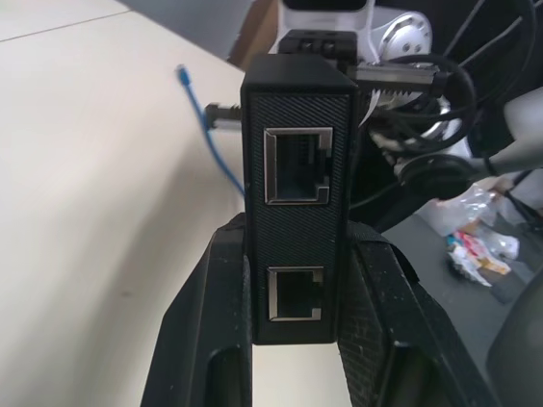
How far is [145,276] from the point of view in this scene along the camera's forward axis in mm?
231

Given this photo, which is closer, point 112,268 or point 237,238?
point 237,238

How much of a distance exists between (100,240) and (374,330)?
21.0cm

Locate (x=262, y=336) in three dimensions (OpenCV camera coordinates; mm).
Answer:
(-2, 30, 87)

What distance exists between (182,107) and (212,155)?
0.085m

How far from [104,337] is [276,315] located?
144 mm

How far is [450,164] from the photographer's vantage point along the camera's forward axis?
329 millimetres

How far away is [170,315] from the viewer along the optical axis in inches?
2.57

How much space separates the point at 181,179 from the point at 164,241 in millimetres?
77

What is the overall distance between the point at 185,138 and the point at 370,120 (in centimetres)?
19.2

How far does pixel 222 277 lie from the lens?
0.232ft

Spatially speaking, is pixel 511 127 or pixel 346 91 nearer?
pixel 346 91

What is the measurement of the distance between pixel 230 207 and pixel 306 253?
0.251m

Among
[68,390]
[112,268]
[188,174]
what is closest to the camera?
[68,390]

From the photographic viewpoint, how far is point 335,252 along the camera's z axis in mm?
79

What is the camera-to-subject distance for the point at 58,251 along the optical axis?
0.212 metres

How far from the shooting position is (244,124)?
0.073 meters

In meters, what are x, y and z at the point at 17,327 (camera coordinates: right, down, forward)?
(-0.119, 0.058, 0.173)

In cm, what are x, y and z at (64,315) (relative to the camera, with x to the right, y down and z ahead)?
(-10.5, 5.7, 18.8)

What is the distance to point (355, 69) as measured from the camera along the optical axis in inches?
7.05

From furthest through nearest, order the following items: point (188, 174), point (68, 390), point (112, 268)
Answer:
point (188, 174) → point (112, 268) → point (68, 390)

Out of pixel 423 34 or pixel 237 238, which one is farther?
pixel 423 34

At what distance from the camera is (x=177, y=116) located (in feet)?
1.303
